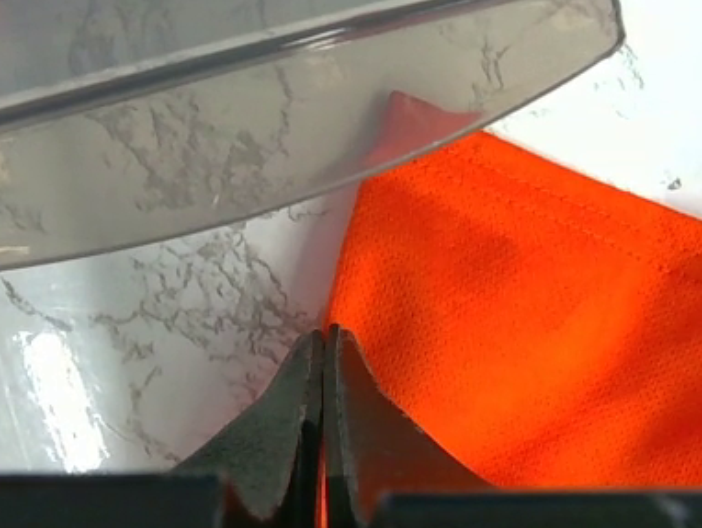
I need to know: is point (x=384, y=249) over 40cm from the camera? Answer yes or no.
No.
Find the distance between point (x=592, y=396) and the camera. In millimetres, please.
I'd say 176mm.
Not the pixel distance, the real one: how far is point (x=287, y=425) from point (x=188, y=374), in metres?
approx 0.070m
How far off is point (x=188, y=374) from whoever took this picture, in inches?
Its depth is about 6.3in.
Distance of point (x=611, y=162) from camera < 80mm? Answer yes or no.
No.
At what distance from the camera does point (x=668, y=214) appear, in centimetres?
Its depth is about 18.0cm.
